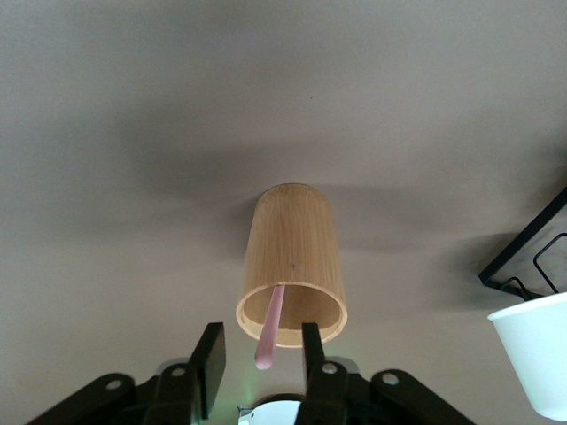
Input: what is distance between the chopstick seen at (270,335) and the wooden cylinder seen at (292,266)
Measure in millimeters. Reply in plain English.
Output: Somewhere around 75 mm.
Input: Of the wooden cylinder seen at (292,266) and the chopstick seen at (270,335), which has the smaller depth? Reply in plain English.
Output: Going with the chopstick.
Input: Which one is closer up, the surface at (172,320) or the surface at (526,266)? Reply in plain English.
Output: The surface at (526,266) is closer.
